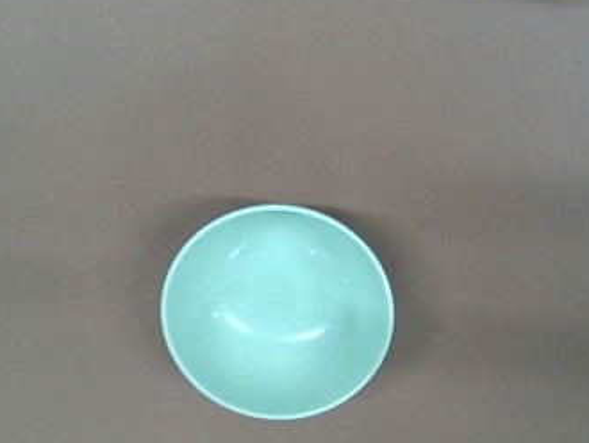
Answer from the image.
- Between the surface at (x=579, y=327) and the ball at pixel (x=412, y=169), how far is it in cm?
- Can't see any ball.
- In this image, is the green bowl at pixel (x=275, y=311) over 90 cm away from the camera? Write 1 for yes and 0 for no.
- 0
